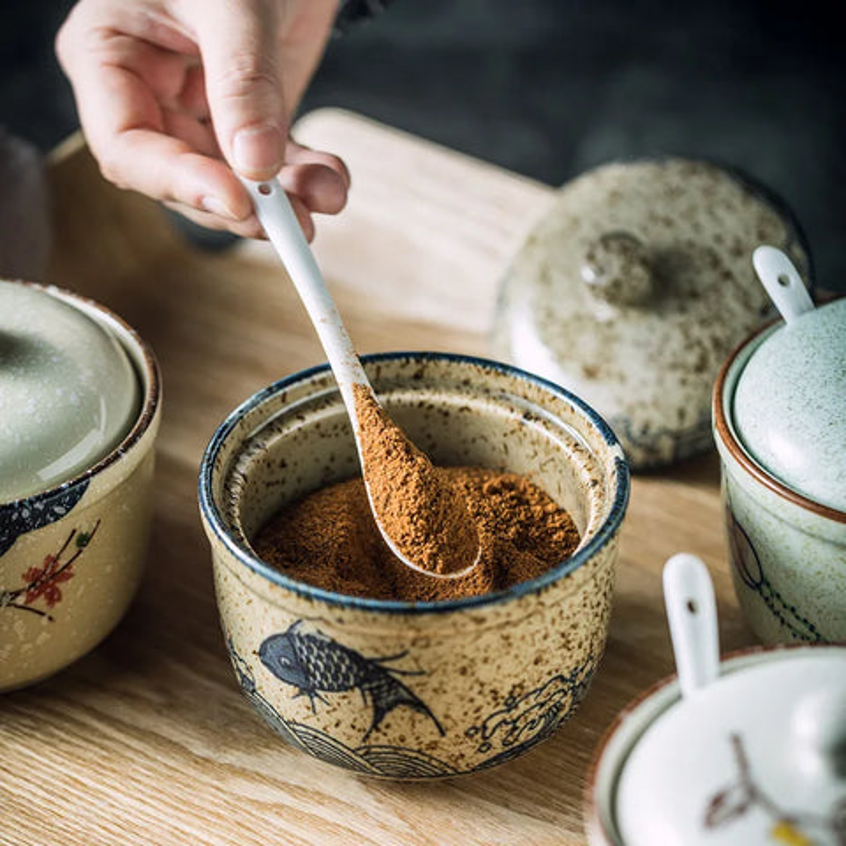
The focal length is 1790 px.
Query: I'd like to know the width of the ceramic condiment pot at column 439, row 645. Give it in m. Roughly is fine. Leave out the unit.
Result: 0.09
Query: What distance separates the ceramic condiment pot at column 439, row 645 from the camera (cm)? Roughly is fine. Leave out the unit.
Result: 38
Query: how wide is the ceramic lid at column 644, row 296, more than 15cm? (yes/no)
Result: No.
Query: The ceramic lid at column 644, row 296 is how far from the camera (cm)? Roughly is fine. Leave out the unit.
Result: 51
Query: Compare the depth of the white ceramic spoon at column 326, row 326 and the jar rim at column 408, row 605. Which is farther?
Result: white ceramic spoon
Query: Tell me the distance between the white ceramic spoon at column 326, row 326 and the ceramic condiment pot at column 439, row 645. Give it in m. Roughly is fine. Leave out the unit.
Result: 0.10
